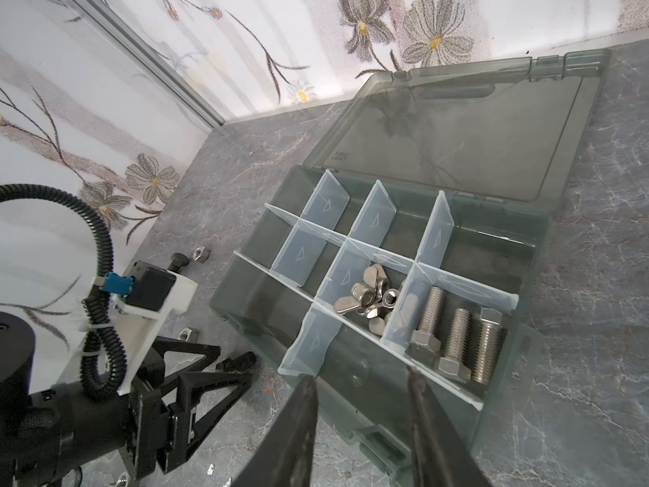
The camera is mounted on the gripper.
Next, the distance between point (297, 126) and point (381, 138). [cm] Leave out the unit.
Answer:
20.4
Looking at this photo, what's the depth of point (381, 138)? [cm] Leave out the unit.
Answer:
36.7
What is the distance between the camera and point (519, 180)? [cm] Leave out the unit.
Answer:
23.9
From this vantage point, how far off is point (297, 126)? [cm] Leave out the unit.
Answer:
51.3
How far off is point (213, 135) from whoever took this picture? [cm] Leave out the unit.
Answer:
71.4
Is distance camera to point (378, 51) smaller than 20 centimeters? True or false?
Answer:
false
Report the point-to-point distance between point (213, 135) and point (519, 180). [cm] Leave out the unit.
Answer:
68.6
Could you estimate how far point (269, 408) is from the camera? [cm] Leave out the unit.
Answer:
29.8
